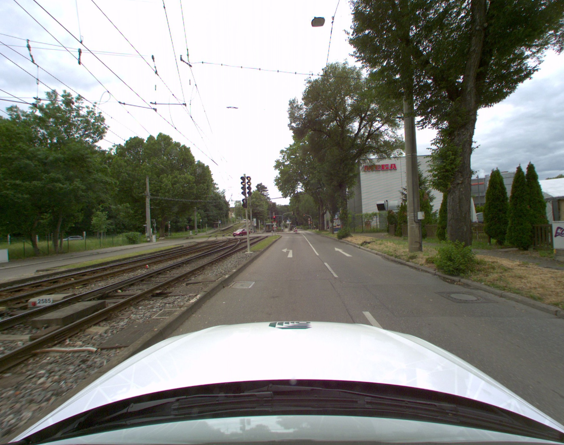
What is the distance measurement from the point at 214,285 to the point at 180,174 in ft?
177

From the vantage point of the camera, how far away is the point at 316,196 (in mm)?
51169

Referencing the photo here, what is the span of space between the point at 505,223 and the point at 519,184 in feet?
6.68

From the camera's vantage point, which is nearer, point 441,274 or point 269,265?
point 441,274

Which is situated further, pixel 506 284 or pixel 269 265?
pixel 269 265

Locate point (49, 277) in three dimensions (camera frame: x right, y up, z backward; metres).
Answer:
(-8.75, -2.04, -9.69)

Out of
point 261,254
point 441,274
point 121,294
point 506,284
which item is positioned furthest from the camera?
point 261,254

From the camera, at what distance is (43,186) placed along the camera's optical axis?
64.5ft

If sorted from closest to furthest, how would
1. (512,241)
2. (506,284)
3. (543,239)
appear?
(506,284) → (543,239) → (512,241)

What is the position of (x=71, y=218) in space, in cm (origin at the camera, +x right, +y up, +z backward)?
(-2149, 42, -2632)

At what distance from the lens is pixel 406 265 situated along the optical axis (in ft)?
30.1

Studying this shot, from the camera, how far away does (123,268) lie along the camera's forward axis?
469 inches

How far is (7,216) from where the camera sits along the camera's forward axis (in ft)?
71.3

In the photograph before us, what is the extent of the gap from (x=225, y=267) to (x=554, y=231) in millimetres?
10989

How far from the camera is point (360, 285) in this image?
635 centimetres

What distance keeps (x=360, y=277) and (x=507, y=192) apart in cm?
917

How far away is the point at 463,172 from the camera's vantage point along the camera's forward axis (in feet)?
24.0

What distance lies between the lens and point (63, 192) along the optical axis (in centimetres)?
1981

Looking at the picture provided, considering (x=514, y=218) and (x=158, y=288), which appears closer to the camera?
(x=158, y=288)

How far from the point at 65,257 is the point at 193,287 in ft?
71.4

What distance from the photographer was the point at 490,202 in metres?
11.4

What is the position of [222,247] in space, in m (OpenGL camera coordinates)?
(-5.23, -2.20, -22.25)

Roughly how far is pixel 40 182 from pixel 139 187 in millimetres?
31576
